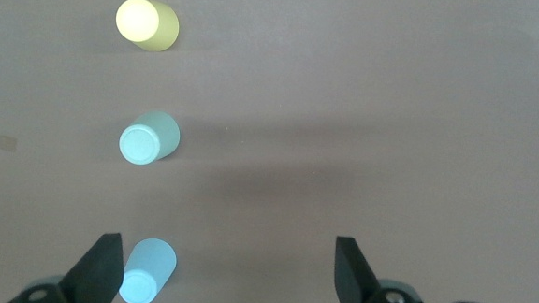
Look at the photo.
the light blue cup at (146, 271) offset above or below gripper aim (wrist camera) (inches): 8 down
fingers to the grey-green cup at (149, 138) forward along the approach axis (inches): 13
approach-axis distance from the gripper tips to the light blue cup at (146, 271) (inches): 13
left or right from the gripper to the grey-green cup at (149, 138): left
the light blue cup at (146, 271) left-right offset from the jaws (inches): 6 left
